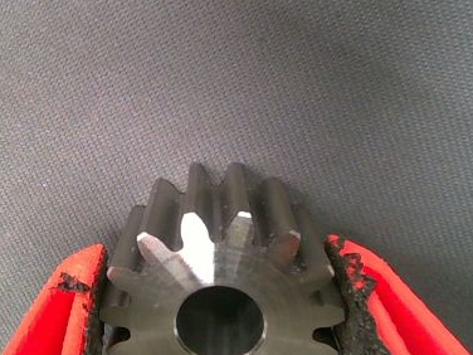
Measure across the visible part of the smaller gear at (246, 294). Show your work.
Real size: about 3.9 cm
Edges: (108, 271), (342, 311)
Size in pixels = sqrt((342 - 108)^2 + (311 - 271)^2) = 237 px
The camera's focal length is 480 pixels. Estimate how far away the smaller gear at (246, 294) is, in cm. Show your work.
Distance = focal length * real size / size in pixels = 480 * 3.9 / 237 = 7.9 cm
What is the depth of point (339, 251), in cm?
8.5
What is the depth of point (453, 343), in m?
0.064
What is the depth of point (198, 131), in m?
0.098
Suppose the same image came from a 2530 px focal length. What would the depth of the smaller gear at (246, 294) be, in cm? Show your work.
Distance = focal length * real size / size in pixels = 2530 * 3.9 / 237 = 41.6 cm
